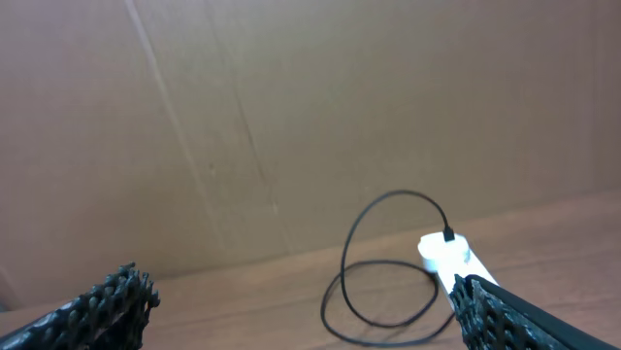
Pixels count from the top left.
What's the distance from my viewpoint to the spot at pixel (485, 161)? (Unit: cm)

59.8

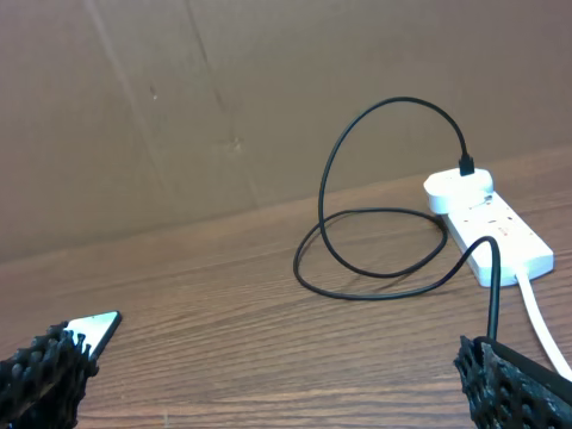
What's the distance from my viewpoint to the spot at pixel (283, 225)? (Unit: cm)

57.7

